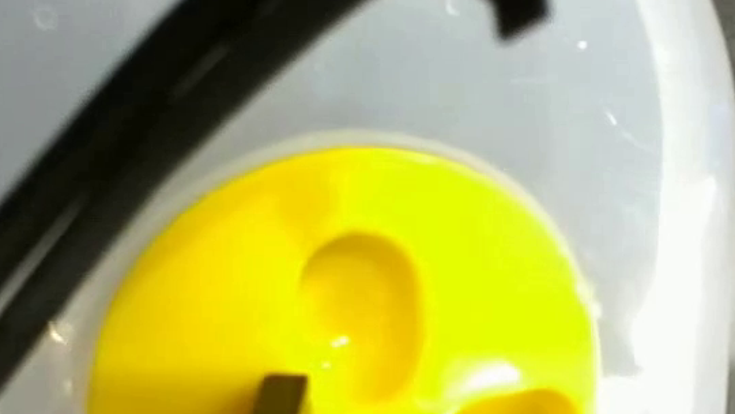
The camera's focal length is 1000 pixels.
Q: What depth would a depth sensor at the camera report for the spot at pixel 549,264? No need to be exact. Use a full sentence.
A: The distance between the lens and the spot at pixel 549,264 is 18 centimeters.
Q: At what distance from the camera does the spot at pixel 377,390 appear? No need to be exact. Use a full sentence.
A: The z-distance from the camera to the spot at pixel 377,390 is 17 centimeters.
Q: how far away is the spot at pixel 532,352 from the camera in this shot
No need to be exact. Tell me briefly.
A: The spot at pixel 532,352 sits 18 centimeters from the camera.
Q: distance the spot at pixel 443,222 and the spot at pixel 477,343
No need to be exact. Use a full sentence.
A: The segment joining the spot at pixel 443,222 and the spot at pixel 477,343 has a length of 2 centimeters.
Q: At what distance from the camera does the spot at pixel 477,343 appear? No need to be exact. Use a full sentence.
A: In camera coordinates, the spot at pixel 477,343 has a depth of 17 centimeters.
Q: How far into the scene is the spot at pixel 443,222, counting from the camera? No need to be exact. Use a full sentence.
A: In camera coordinates, the spot at pixel 443,222 has a depth of 17 centimeters.
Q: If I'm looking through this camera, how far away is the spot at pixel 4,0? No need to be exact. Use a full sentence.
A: The distance between the lens and the spot at pixel 4,0 is 23 centimeters.
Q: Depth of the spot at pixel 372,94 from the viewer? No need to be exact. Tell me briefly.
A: The depth of the spot at pixel 372,94 is 25 centimeters.
